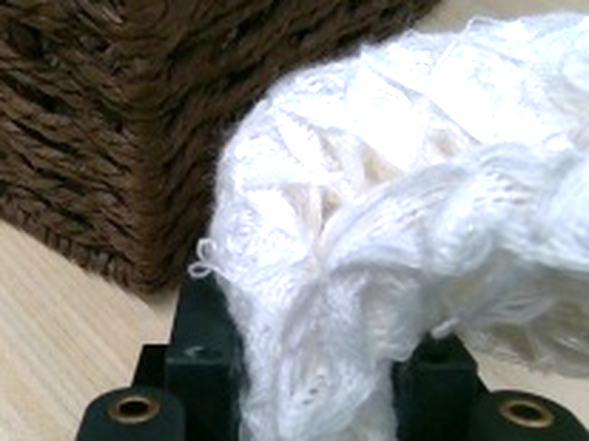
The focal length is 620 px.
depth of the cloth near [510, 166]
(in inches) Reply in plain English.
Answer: From where the picture was taken, the cloth near [510, 166] is about 2.8 in away.
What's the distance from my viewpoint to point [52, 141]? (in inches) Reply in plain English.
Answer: The depth of point [52, 141] is 5.2 in.
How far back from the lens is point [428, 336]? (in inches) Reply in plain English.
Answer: The scene depth at point [428, 336] is 3.1 in.
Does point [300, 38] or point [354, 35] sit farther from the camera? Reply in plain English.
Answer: Depth comparison of point [300, 38] and point [354, 35]: the farther is point [354, 35].
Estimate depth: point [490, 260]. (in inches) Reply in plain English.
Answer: The distance from the camera to point [490, 260] comes out to 2.7 in.
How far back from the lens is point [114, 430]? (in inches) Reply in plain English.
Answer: From the lens, point [114, 430] is about 2.5 in away.
